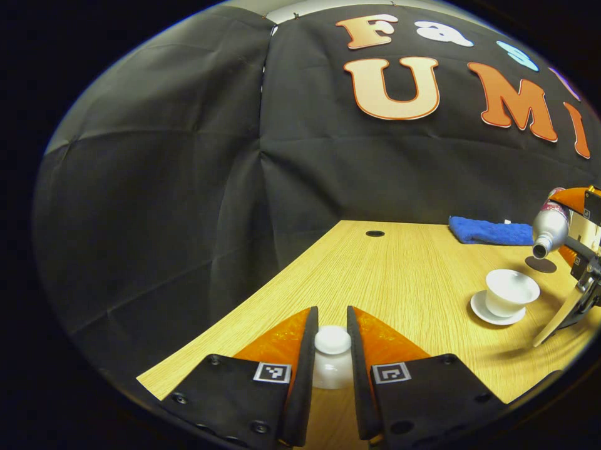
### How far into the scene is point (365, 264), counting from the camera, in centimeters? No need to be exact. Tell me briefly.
The estimated depth of point (365, 264) from the camera is 36 cm.

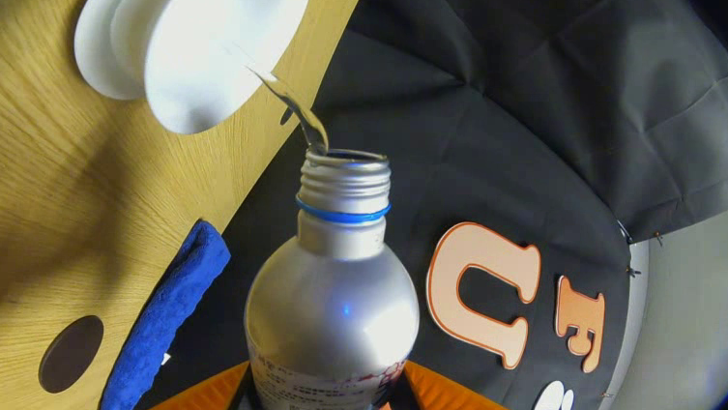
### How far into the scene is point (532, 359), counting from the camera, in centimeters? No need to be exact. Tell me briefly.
The estimated depth of point (532, 359) from the camera is 53 cm.

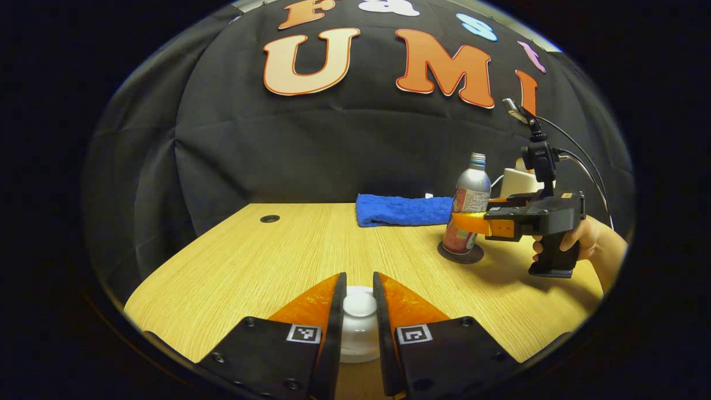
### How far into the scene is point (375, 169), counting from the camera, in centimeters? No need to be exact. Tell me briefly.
The estimated depth of point (375, 169) from the camera is 55 cm.

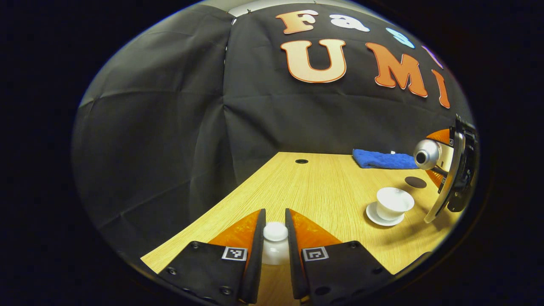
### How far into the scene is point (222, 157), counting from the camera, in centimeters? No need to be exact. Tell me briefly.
The estimated depth of point (222, 157) from the camera is 67 cm.

